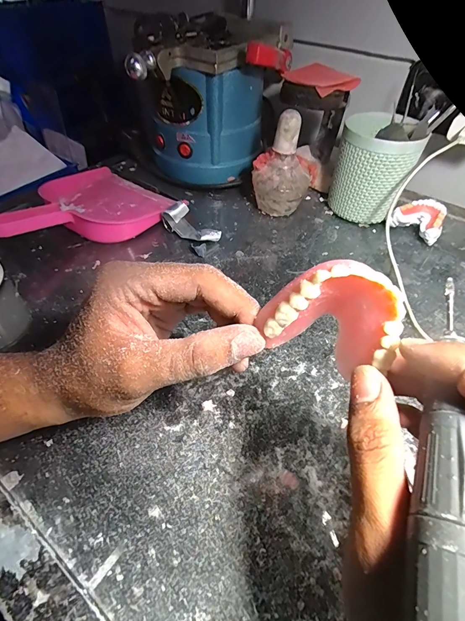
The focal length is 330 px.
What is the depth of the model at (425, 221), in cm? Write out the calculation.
Edges: (394, 209), (441, 233)
True size: about 6.8 cm
Apparent size = sqrt((441 - 394)^2 + (233 - 209)^2) = 53 px
Distance = focal length * true size / apparent size = 330 * 6.8 / 53 = 42.3 cm
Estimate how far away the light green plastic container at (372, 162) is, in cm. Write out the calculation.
Edges: (390, 114), (338, 217)
True size: about 14.6 cm
Apparent size = sqrt((390 - 338)^2 + (217 - 114)^2) = 115 px
Distance = focal length * true size / apparent size = 330 * 14.6 / 115 = 41.9 cm
